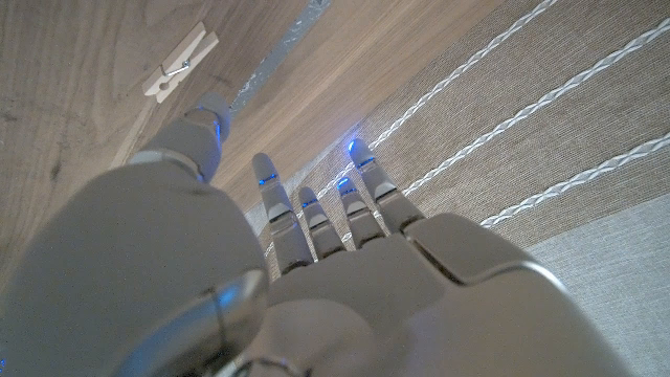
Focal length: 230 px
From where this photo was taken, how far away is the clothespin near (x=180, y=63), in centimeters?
18.2 centimeters
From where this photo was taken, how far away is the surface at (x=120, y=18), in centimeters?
14.6 centimeters
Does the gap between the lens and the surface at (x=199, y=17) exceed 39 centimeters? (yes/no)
no
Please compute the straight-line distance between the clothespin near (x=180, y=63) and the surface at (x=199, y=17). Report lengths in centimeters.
3.6 centimeters
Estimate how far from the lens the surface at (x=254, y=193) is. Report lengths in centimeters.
53.1 centimeters
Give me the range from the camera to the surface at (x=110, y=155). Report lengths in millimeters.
236 millimeters
